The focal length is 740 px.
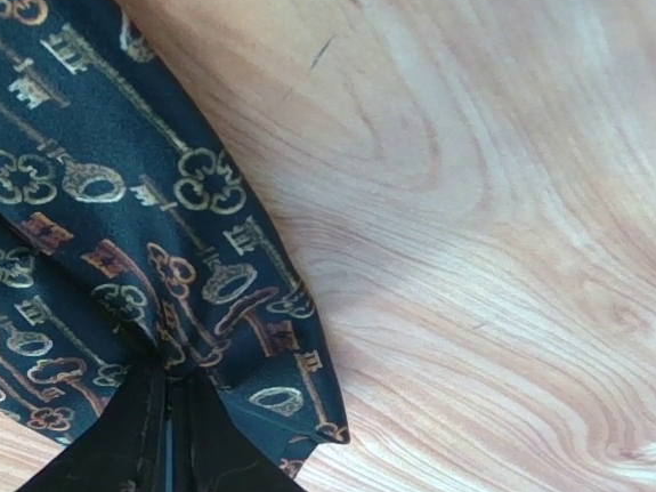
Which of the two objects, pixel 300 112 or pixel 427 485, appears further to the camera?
pixel 427 485

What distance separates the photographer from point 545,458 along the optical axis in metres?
0.210

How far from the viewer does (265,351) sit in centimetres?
14.2

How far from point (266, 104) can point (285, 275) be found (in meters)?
0.035

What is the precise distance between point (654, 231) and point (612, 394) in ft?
0.196

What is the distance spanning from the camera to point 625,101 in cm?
11.4

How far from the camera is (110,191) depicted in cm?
10.8

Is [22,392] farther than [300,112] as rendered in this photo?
Yes

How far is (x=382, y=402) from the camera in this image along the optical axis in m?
0.176

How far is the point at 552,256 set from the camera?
14.0cm

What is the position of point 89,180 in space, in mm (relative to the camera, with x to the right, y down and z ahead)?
(-36, -10, 107)

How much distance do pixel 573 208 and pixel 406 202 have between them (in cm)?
2.7

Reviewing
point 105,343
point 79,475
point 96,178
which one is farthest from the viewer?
point 105,343

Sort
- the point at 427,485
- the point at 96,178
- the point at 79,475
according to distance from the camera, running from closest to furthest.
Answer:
the point at 79,475
the point at 96,178
the point at 427,485

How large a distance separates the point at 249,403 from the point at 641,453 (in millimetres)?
118

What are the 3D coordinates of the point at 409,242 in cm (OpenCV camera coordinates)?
(1.3, 0.0, 13.2)

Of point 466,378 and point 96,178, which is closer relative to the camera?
point 96,178

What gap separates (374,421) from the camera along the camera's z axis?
18.4 centimetres

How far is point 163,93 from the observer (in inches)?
3.88

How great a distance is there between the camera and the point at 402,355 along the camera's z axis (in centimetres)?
16.1

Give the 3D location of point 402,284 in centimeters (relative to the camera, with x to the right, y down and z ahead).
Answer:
(1.3, 0.7, 14.1)

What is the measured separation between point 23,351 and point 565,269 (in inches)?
3.95
